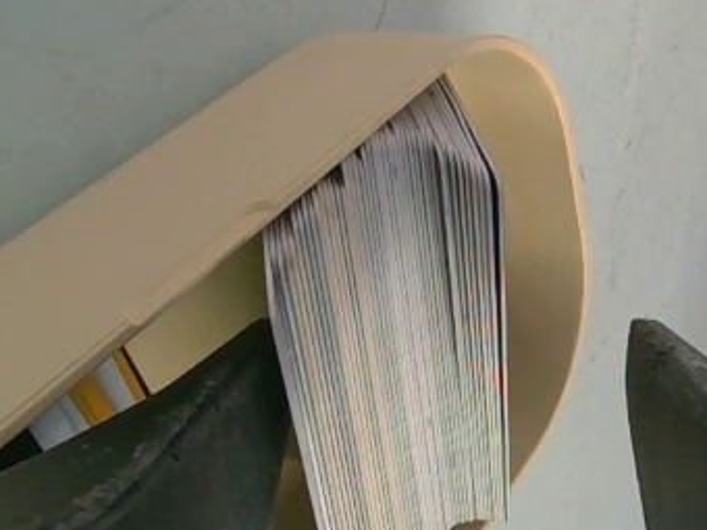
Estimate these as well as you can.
[request] How far is pixel (x=248, y=90) from where the picture was taken? No need to be exact.
[reply] 0.16 m
[request] Tell me the distance from the camera to pixel (x=391, y=121). No need to be exact.
[reply] 0.14 m
[request] checking depth order, pixel (x=281, y=17) or pixel (x=244, y=510) nearer the camera?
[reply] pixel (x=244, y=510)
